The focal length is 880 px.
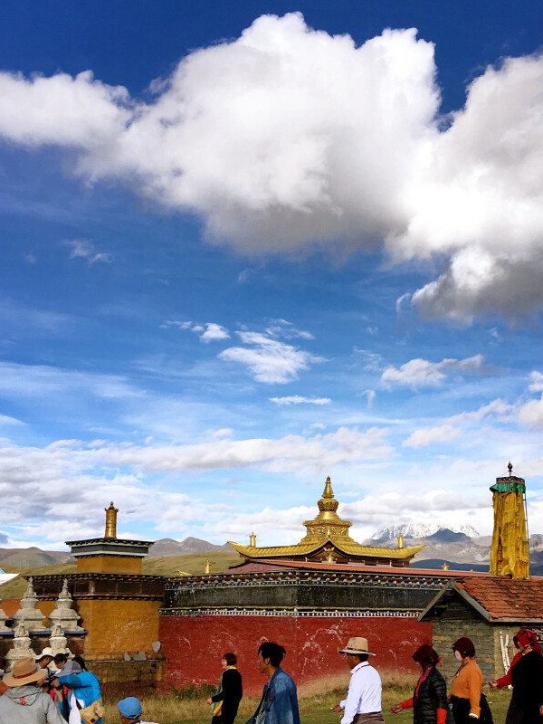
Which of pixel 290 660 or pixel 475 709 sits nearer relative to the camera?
pixel 475 709

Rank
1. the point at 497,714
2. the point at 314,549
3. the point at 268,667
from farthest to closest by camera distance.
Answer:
the point at 314,549, the point at 497,714, the point at 268,667

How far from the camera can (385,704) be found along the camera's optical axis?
20.0 m

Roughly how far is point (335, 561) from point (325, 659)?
36.3 feet

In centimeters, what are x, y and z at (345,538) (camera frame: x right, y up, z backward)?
(303, -734, -3555)

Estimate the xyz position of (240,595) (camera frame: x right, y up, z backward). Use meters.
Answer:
(-0.87, -6.61, -24.37)

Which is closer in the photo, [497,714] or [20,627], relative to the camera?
[497,714]

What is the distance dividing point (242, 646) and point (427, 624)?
517 cm

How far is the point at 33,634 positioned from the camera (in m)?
23.9

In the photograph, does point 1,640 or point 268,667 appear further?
point 1,640

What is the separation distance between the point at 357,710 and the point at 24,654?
1587 cm

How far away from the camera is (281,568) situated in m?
24.3

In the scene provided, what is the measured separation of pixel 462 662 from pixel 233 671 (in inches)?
149

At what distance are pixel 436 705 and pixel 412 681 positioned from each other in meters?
15.7

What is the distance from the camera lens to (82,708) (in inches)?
387

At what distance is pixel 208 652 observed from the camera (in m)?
24.9

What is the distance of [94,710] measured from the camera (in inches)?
384

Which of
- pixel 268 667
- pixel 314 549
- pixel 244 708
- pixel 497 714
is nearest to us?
pixel 268 667

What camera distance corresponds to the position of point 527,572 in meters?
26.4

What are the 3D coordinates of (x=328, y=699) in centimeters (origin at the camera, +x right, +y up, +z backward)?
(141, -853, -2151)

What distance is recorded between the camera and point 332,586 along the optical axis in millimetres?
23551

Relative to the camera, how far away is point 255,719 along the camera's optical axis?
324 inches

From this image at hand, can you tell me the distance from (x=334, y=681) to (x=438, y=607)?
3370 mm
